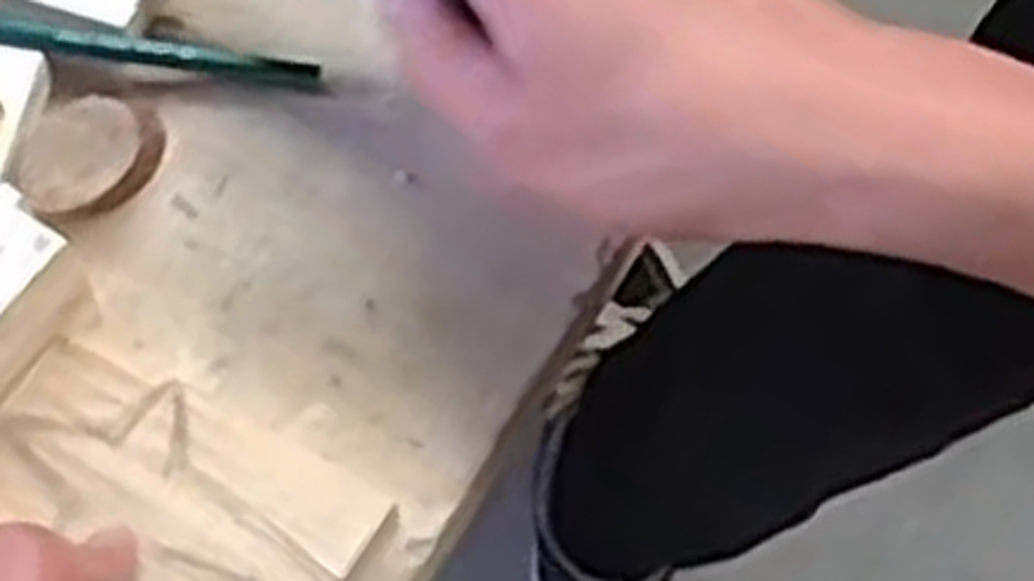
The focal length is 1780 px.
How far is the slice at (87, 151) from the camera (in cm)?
47.5
